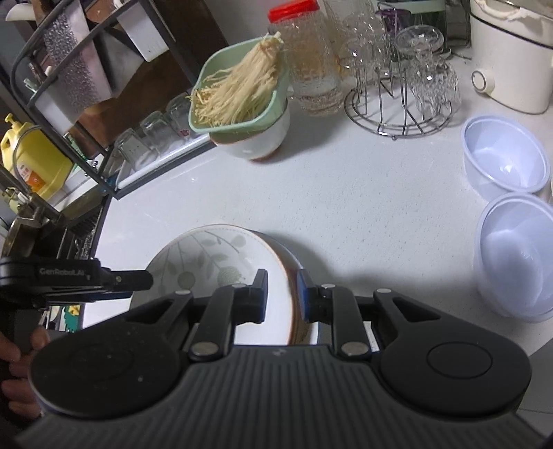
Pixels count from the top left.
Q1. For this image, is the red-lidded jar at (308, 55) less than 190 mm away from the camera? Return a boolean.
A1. False

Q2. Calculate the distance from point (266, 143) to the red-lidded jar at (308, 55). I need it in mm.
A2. Approx. 147 mm.

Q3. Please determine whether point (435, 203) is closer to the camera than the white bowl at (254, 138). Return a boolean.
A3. True

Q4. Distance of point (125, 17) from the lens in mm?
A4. Approx. 229 mm.

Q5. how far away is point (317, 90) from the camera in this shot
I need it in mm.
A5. Approx. 349 mm.

